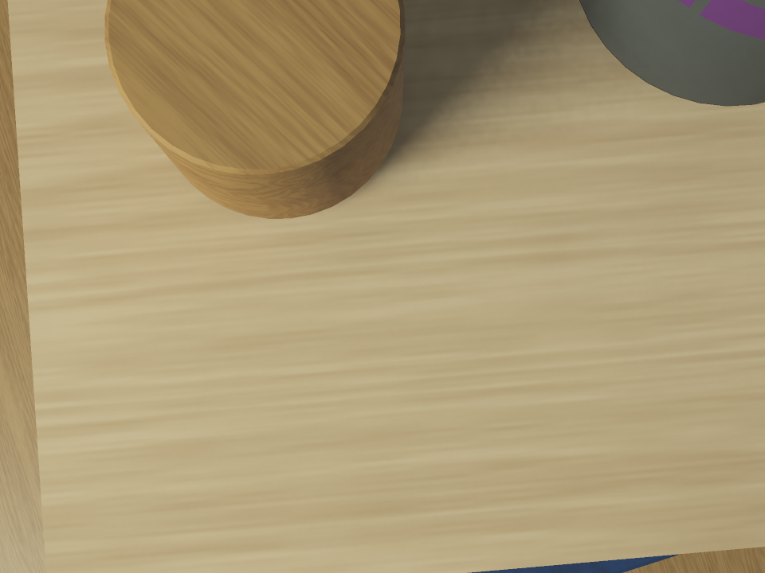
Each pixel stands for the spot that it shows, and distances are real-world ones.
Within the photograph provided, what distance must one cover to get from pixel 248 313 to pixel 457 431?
50 millimetres

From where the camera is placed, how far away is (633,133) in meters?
0.323

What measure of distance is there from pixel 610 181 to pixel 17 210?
4.233 ft

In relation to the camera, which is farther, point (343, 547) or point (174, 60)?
point (343, 547)

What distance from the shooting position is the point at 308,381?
319mm

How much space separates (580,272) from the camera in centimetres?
32.0

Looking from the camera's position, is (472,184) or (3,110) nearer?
(472,184)

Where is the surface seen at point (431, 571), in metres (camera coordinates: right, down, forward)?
(0.010, 0.058, 0.315)

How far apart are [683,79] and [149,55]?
0.108 meters

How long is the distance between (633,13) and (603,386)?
0.254ft

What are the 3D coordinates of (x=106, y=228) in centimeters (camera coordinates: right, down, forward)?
(-5.8, -1.2, 32.2)

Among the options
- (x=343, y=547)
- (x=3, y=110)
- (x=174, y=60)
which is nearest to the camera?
(x=174, y=60)

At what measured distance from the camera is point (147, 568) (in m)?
0.315

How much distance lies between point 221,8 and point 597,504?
0.128 meters

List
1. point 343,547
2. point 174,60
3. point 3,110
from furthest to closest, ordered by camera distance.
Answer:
point 3,110
point 343,547
point 174,60

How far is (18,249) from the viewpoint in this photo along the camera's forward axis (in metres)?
1.539

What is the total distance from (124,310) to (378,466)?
62 millimetres

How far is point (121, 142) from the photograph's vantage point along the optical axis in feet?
1.060

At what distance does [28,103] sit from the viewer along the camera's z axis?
0.324m

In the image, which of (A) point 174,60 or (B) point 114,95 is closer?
(A) point 174,60

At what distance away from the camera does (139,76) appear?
26.4 cm

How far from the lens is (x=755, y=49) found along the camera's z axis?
27.3cm

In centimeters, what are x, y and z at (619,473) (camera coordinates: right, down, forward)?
(4.9, 3.8, 31.7)
